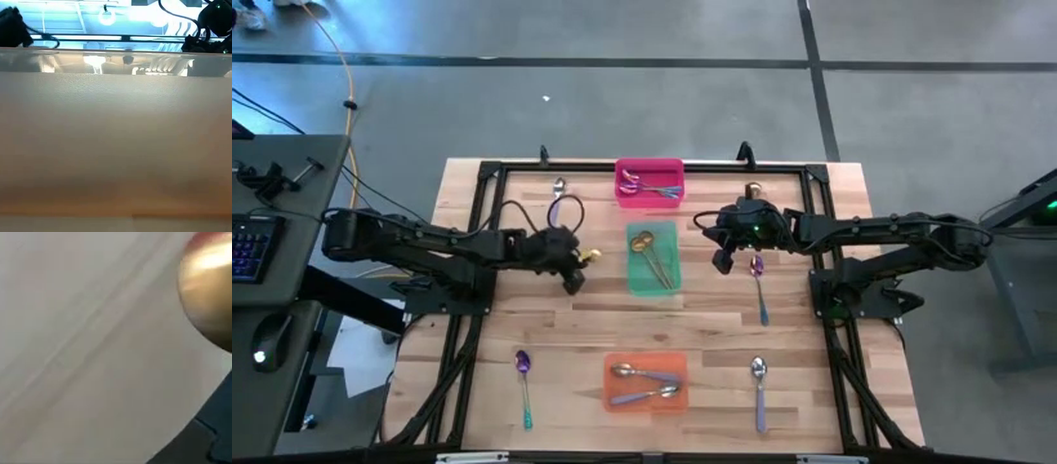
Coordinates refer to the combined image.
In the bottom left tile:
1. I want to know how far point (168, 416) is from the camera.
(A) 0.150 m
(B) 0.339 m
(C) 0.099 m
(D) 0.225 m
(A)
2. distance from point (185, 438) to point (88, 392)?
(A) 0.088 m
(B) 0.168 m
(A)
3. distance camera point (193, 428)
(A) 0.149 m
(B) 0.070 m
(B)
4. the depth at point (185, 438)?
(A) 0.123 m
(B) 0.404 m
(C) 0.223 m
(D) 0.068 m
(D)
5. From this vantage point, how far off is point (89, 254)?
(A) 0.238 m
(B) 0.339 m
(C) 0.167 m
(C)
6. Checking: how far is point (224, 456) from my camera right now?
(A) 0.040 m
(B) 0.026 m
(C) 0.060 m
(C)
